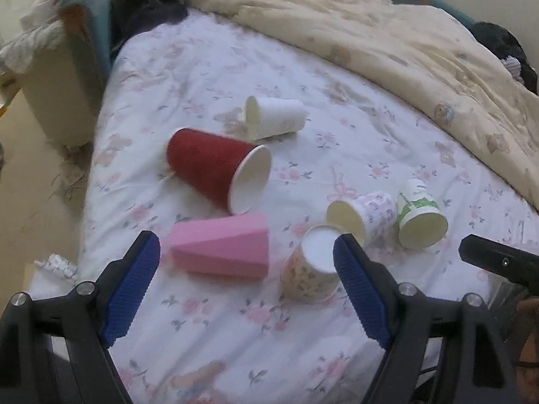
In the camera image, is it false that the pink cup seen at (223, 249) isn't on the green-print cup seen at (419, 211)'s right?
no
In image pixel coordinates, with x growing rightward, does the pink-print cup seen at (367, 215) have a larger x value than the white cup seen at (276, 116)?
yes
A speaker who always confuses left and right asks for 'the right one' of the pink cup seen at (223, 249) and the cream patterned cup seen at (310, 267) in this picture. Which do they actually want, the pink cup seen at (223, 249) or the cream patterned cup seen at (310, 267)?
the pink cup
If a tape measure were stretched from the red cup seen at (217, 173) to the green-print cup seen at (419, 211), which way would it unroll in the image, right or left?
right
Which arrow key, right or left, moves a cursor on this image from the red cup seen at (217, 173) toward the cream patterned cup seen at (310, 267)?
right
If the arm picks up the white cup seen at (276, 116) and sets it down on the pink-print cup seen at (367, 215), is its sideways motion in the image leftward?
no
